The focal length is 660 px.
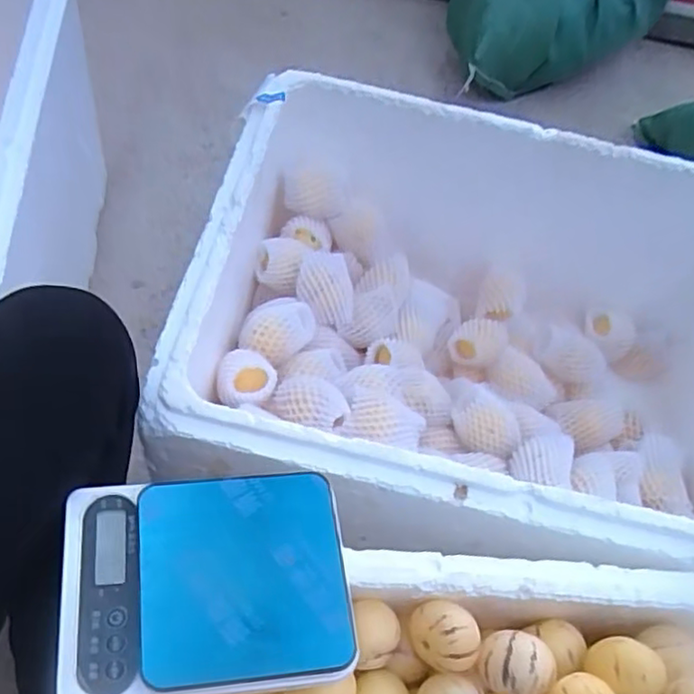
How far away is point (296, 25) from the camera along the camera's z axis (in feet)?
4.34

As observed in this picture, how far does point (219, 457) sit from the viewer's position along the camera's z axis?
486 millimetres

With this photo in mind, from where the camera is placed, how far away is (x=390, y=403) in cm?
62.1

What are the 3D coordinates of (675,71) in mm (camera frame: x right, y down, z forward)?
(647, -537, 1459)

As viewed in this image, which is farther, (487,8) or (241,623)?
(487,8)

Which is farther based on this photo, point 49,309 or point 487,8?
point 487,8

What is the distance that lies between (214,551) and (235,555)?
0.01 meters

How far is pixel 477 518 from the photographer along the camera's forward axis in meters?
0.49

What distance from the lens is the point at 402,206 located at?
82.6cm

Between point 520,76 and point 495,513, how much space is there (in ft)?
3.06

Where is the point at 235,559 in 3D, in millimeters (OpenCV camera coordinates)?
(-68, 129, 381)

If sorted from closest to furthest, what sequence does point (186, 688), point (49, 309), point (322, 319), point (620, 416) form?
1. point (186, 688)
2. point (49, 309)
3. point (322, 319)
4. point (620, 416)

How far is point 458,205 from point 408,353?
18.3cm

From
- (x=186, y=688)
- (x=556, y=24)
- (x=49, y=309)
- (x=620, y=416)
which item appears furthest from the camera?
(x=556, y=24)

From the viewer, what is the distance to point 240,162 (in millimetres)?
635

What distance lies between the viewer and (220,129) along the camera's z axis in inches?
46.17

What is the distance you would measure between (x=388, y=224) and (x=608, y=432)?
1.195ft

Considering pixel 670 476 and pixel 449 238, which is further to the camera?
pixel 449 238

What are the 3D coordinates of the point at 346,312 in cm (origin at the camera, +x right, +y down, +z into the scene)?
(-0.4, -3.3, 73.2)

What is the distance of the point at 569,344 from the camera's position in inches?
32.31

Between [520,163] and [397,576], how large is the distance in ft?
1.59

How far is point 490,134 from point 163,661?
59.3 cm

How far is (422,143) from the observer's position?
0.74 meters
